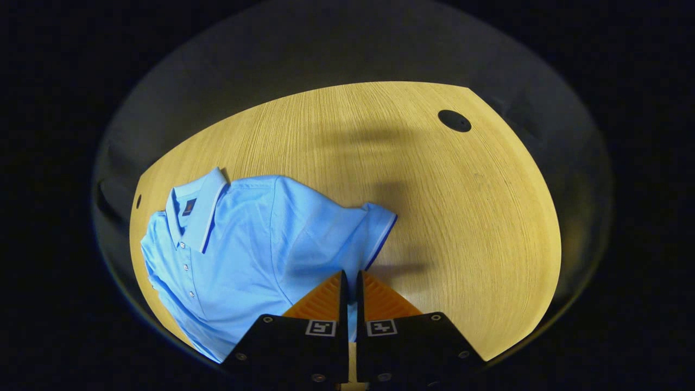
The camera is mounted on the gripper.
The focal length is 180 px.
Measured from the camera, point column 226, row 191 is 7.0 in away.
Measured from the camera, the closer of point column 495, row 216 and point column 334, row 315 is point column 334, row 315.
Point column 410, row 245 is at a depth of 5.6 in.
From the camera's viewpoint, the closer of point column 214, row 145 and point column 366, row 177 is point column 366, row 177.
